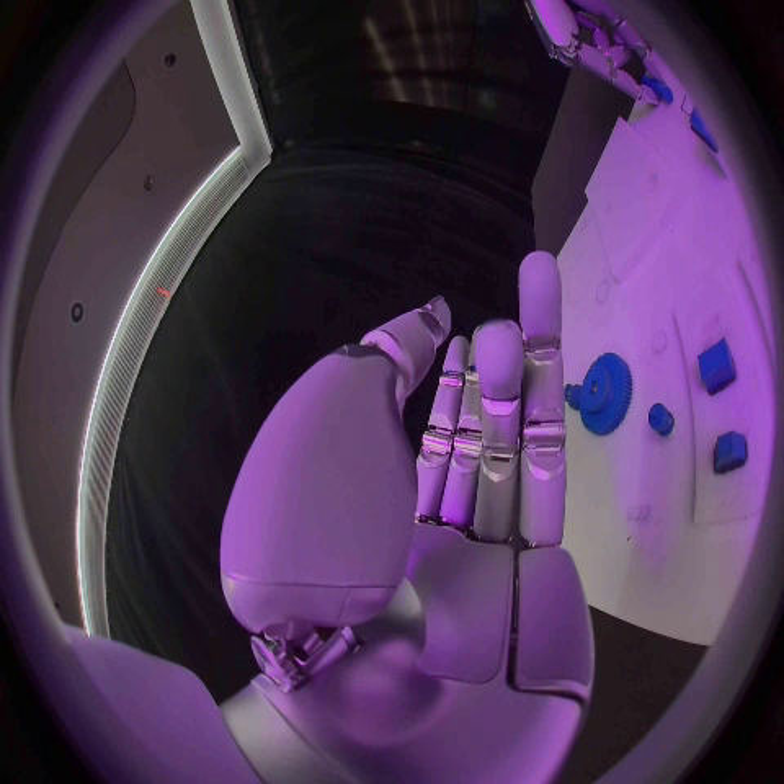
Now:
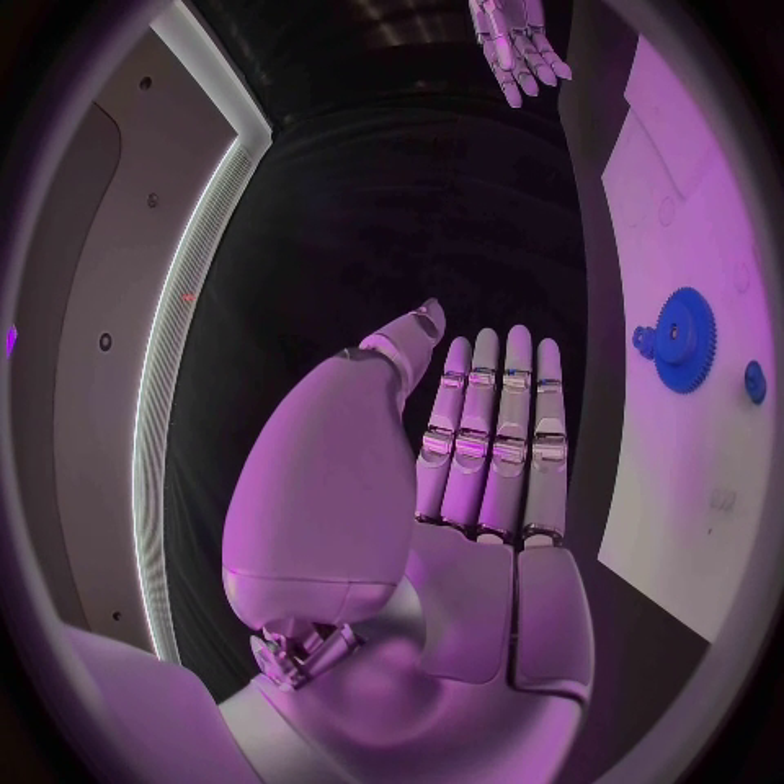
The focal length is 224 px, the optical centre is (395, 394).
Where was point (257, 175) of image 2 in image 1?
[250, 187]
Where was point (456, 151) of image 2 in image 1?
[437, 206]
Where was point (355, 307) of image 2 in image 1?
[326, 337]
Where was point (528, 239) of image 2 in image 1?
[493, 295]
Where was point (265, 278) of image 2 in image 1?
[243, 291]
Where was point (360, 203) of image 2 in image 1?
[343, 238]
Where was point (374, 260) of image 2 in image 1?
[350, 295]
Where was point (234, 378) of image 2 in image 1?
[200, 383]
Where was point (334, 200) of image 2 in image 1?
[319, 230]
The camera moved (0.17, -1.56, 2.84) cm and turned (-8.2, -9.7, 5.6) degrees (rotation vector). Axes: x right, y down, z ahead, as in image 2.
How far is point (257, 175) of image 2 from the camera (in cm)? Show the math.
Same point in image 1: (250, 187)
Lens distortion: too large to triangulate
Depth ≈ 89.5 cm
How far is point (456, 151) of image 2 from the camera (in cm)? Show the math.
Same point in image 1: (437, 206)
Lens distortion: too large to triangulate
Depth ≈ 61.5 cm
